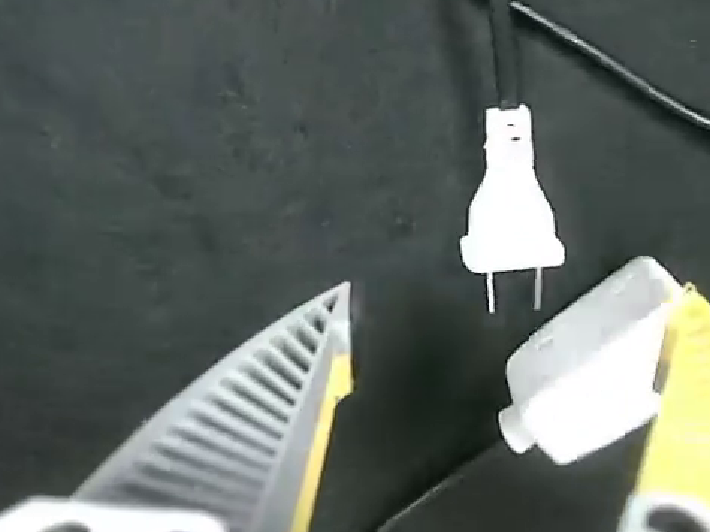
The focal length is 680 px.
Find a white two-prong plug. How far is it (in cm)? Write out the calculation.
Pixel: (510, 236)
Edges: (468, 220), (548, 200)
Span in the image = √((548 - 468)² + (220 - 200)²) = 82 px
Actual span ≈ 1.9 cm
Depth = focal length · actual span / span in the image = 680 · 1.9 / 82 = 15.8 cm
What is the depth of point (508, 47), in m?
0.15
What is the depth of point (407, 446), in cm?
18.3
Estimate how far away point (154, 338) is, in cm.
17.2
